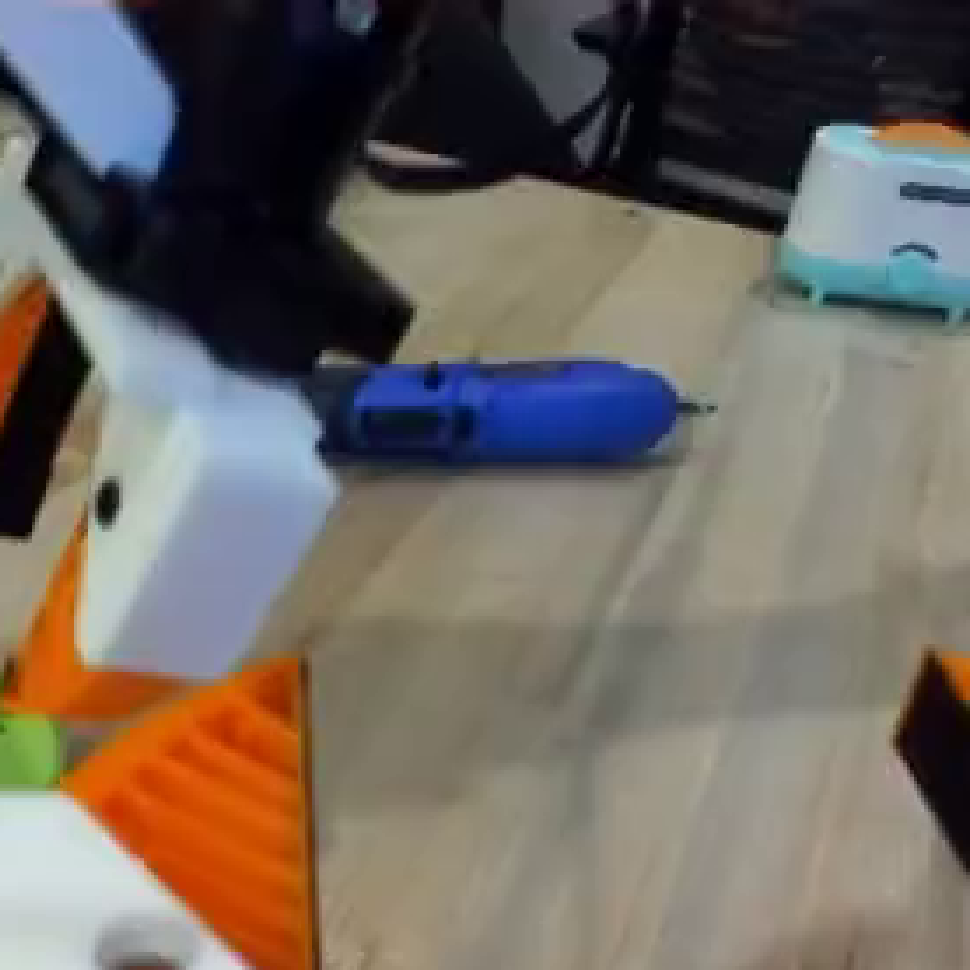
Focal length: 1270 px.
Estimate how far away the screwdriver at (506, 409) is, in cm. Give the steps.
Actual size ≈ 4.5 cm
Opposite edges: (506, 362), (506, 463)
Apparent size = 463 − 362 = 101 px
Depth = focal length × actual size / apparent size = 1270 × 4.5 / 101 = 56.6 cm
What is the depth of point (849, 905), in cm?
38.9
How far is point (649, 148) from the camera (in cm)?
174.8
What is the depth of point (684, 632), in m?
0.49
